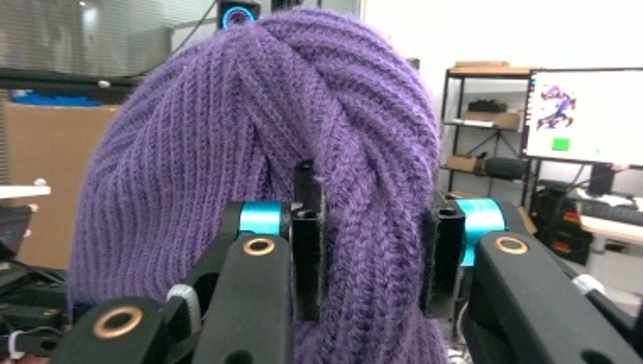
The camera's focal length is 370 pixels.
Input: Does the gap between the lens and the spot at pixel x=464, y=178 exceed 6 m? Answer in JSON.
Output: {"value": false}
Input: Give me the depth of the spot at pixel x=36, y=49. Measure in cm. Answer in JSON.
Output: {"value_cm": 199.8}
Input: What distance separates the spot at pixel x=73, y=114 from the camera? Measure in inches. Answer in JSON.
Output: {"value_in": 56.1}
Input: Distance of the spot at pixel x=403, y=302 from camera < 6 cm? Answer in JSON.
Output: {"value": false}
